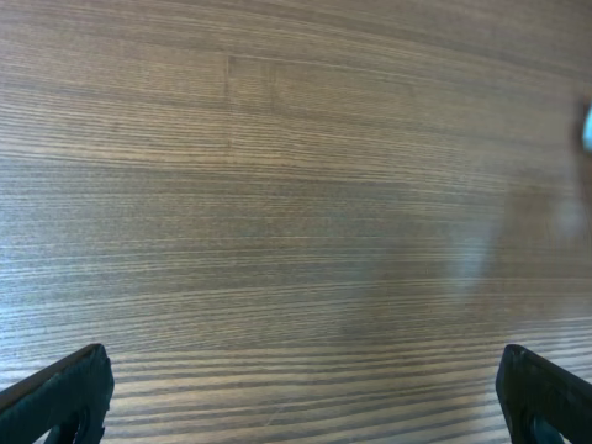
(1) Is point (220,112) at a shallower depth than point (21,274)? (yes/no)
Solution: no
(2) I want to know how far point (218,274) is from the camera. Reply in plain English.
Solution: 262 millimetres from the camera.
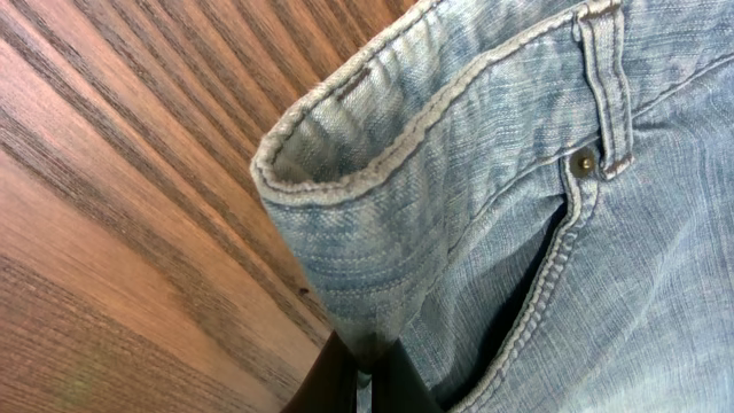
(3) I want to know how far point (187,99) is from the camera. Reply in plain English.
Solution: 100 millimetres from the camera.
